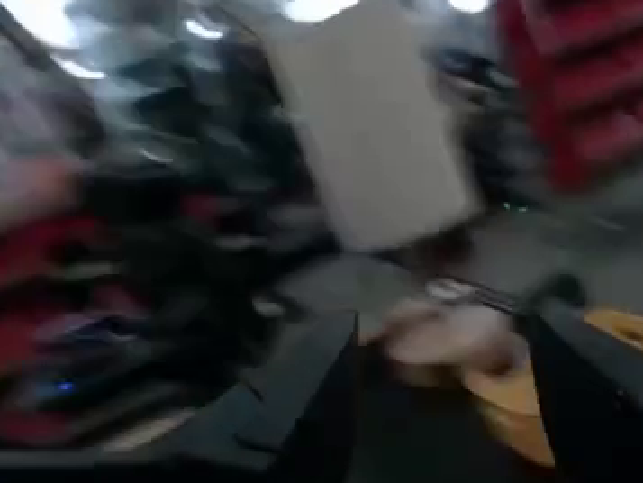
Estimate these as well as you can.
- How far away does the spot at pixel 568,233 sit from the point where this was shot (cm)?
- Roughly 341.8 centimeters.
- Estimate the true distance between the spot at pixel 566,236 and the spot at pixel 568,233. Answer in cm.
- Roughly 2.9 centimeters.
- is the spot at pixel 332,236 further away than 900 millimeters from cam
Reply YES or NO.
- YES.
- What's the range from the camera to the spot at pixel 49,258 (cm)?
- Roughly 49.8 centimeters.
